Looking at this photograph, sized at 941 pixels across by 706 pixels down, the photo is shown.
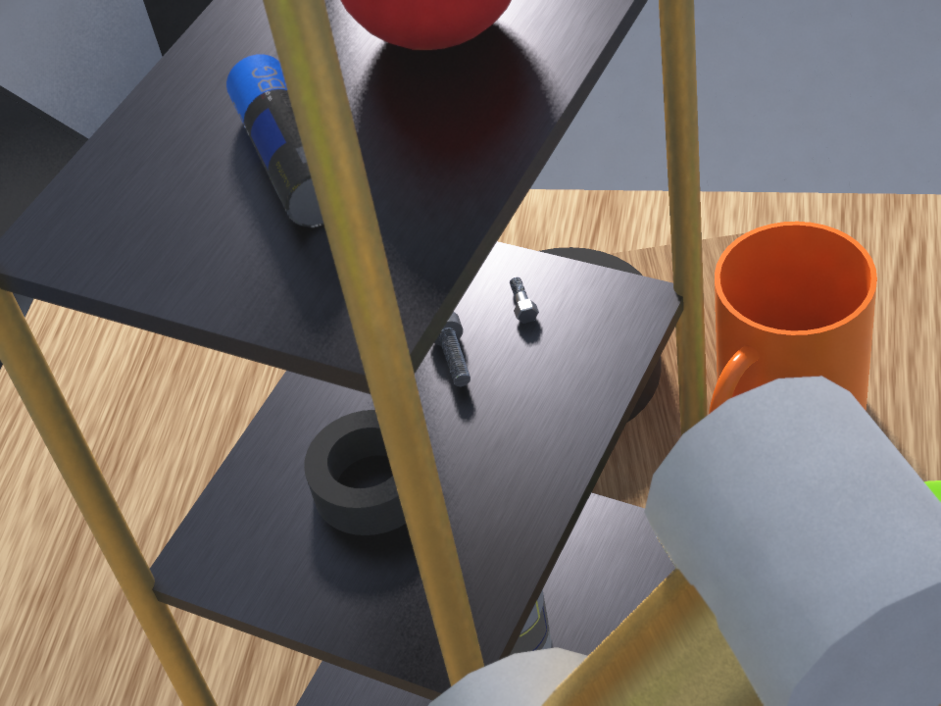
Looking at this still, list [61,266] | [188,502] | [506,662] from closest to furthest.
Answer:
1. [506,662]
2. [61,266]
3. [188,502]

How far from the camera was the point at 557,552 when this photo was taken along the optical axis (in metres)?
0.632

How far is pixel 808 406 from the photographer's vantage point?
349mm

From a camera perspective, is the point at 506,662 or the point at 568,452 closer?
the point at 506,662

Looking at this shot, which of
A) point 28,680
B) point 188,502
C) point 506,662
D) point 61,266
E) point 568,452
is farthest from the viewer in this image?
point 188,502

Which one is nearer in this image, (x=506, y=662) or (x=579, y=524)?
(x=506, y=662)

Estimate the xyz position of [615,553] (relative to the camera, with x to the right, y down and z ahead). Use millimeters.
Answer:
(78, 108, 845)

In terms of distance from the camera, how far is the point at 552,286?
2.383 feet

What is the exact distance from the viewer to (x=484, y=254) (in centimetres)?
48.9

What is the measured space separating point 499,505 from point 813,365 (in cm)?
24.3

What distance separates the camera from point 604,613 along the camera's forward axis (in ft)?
2.693

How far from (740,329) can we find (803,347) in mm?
33

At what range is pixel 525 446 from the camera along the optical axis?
0.665 metres

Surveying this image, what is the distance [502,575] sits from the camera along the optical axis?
0.623 meters

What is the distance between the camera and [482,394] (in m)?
0.688

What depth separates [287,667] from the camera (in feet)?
2.740

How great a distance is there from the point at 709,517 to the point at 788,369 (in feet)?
1.599

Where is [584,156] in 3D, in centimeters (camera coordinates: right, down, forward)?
(18.3, -31.4, 250.8)

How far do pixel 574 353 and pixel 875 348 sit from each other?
0.302 m

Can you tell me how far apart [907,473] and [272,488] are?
1.220 feet

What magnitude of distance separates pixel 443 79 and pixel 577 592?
371 mm

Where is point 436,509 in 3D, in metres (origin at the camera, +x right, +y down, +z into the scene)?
(-0.010, 0.049, 0.487)
